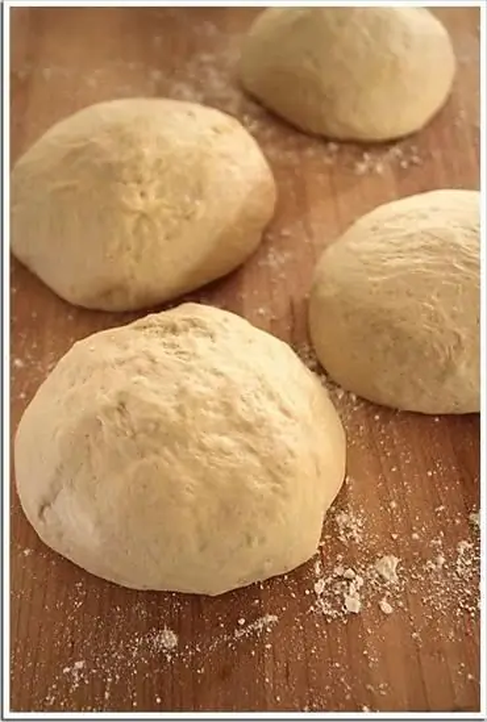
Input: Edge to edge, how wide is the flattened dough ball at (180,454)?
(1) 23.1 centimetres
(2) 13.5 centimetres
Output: 2
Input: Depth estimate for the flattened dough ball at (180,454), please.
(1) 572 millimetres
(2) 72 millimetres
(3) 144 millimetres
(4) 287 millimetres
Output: 1
